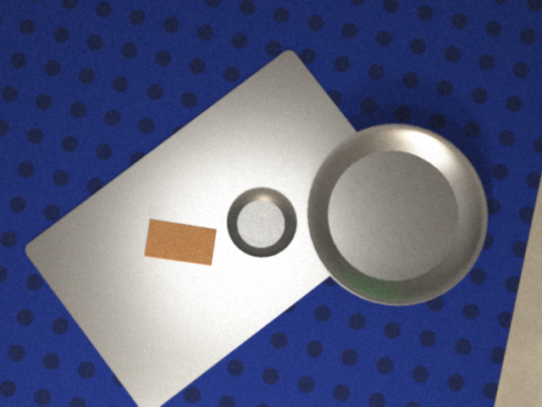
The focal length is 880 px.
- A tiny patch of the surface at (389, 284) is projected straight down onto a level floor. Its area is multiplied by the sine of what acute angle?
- 63°.
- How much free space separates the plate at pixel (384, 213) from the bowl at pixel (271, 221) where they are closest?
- 0.4 inches.
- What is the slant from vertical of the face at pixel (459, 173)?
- 56°.
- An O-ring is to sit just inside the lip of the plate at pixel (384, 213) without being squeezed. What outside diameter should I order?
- 9.1 inches.
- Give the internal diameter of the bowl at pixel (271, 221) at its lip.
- 3.6 inches.
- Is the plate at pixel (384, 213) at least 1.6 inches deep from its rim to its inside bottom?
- Nope.
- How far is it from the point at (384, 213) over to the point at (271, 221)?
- 5.9 inches.
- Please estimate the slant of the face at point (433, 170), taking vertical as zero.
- 89°.
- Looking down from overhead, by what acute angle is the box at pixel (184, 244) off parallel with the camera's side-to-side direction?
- 8°.
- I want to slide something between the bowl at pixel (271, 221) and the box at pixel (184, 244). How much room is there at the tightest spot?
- 0.5 inches.
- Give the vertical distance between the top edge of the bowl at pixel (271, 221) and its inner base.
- 1.1 inches.
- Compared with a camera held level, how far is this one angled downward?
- 84°.
